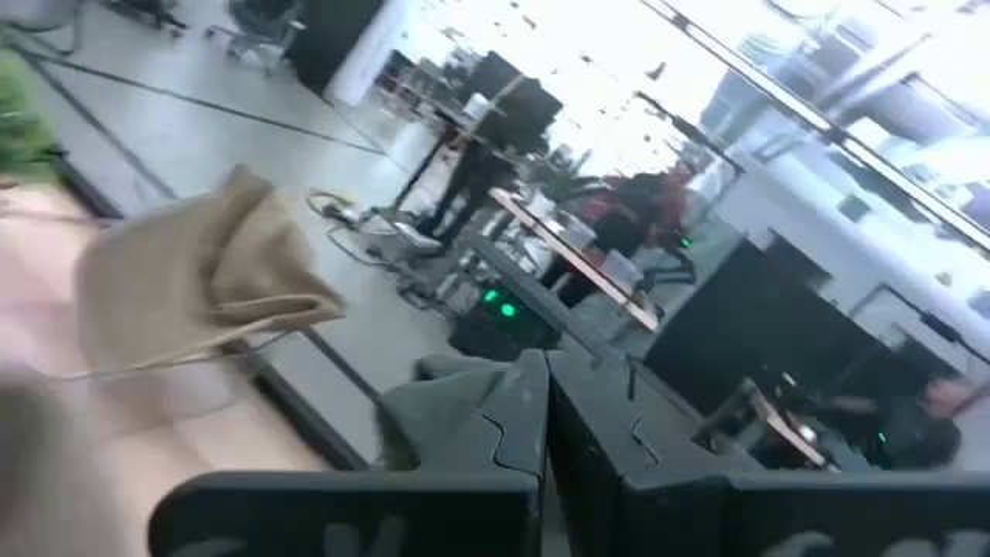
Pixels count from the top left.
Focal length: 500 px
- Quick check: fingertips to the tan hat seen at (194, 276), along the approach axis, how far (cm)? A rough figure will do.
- 32 cm
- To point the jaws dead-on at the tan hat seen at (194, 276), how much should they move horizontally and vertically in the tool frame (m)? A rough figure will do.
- 0.28 m left and 0.10 m down
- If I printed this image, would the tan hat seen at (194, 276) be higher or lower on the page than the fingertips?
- higher
